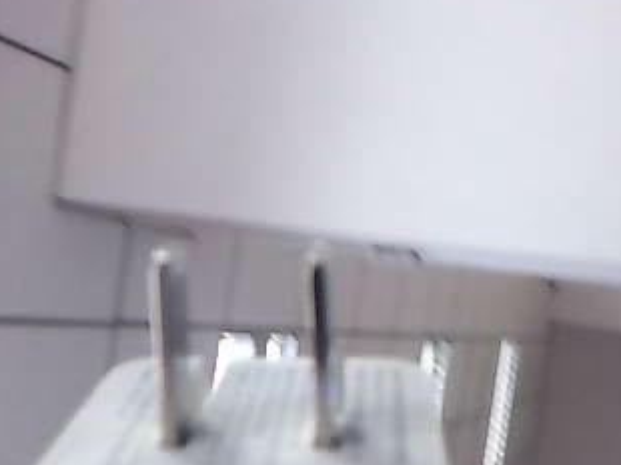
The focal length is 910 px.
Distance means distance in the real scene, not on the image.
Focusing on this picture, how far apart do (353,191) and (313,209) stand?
4.07 inches

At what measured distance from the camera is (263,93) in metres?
2.154

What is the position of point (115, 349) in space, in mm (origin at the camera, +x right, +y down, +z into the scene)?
(-553, 333, 2592)

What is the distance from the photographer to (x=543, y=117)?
188.3 centimetres

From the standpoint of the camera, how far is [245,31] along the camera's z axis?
86.49 inches

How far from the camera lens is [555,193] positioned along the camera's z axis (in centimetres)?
184.9

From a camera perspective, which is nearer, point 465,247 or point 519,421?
point 465,247

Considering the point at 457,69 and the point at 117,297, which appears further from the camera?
the point at 117,297

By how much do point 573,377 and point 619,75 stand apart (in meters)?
4.248

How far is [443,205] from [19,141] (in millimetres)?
1007

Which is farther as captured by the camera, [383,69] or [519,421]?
[519,421]

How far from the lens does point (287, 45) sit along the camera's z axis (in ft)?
7.044

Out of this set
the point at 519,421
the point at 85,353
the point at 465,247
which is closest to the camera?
the point at 465,247

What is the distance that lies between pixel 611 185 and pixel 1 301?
4.611 feet

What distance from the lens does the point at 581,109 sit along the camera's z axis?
1853 millimetres

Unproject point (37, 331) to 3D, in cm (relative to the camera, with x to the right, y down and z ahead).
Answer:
(-68.0, 24.9, 230.0)

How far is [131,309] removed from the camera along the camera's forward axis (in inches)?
103.80

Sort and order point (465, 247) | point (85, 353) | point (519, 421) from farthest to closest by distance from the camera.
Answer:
1. point (519, 421)
2. point (85, 353)
3. point (465, 247)

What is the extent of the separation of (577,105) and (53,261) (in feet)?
4.339

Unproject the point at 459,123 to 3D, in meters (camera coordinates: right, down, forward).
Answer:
(0.318, -0.231, 1.953)

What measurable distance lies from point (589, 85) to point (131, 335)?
1.467 m

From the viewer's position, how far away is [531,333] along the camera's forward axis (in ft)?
18.985

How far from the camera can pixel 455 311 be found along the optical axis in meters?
4.983
